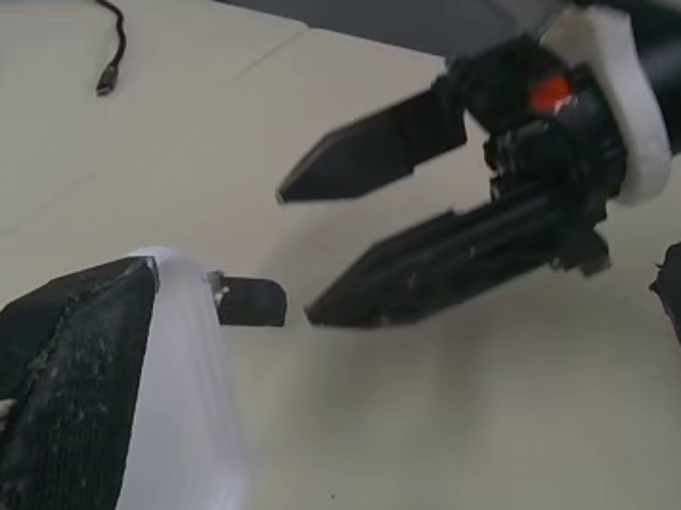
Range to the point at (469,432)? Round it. About 28 centimetres from the camera.
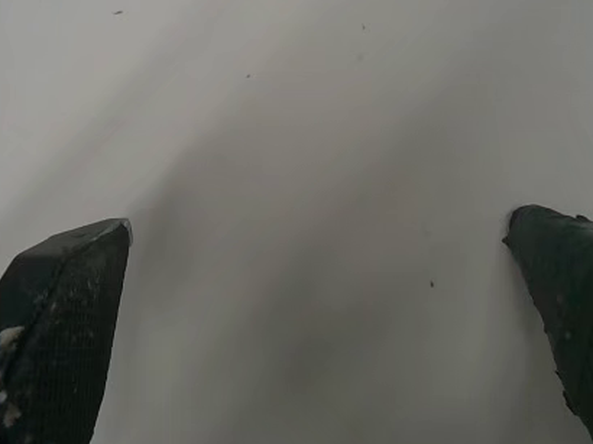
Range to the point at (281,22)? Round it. About 12 centimetres from the camera.
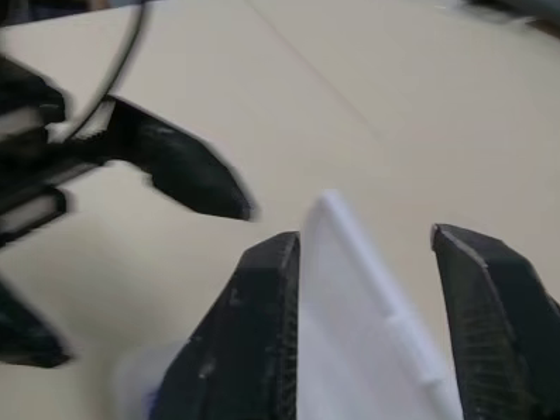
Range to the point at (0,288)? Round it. About 15 centimetres from the camera.
